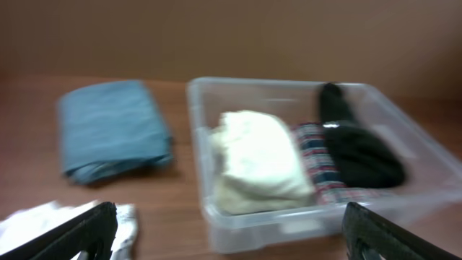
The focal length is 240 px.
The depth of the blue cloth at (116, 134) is 0.405 meters.
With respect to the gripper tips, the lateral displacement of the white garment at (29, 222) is 0.260 meters left.
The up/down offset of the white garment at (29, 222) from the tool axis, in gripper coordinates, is 0.166 meters down.
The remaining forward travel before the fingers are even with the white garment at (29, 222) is 0.145 meters.
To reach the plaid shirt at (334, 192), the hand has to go right.
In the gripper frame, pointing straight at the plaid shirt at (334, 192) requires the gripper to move down.
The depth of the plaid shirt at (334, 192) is 0.356 meters.
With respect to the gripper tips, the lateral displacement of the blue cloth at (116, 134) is 0.200 meters left.
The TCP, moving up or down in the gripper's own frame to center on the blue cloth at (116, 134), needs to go 0.112 meters down.
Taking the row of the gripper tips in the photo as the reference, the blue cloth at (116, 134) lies above it.
